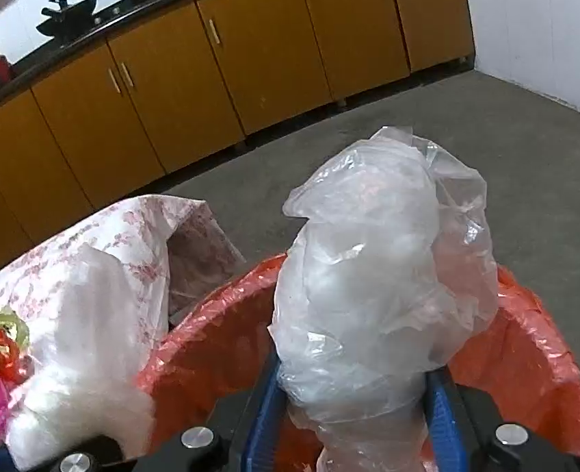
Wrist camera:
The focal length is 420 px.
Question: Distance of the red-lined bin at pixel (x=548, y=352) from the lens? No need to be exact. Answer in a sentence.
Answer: I'd say 19 centimetres.

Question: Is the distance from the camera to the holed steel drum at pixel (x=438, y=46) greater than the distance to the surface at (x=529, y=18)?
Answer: I'd need a view that shows the holed steel drum, and this one doesn't.

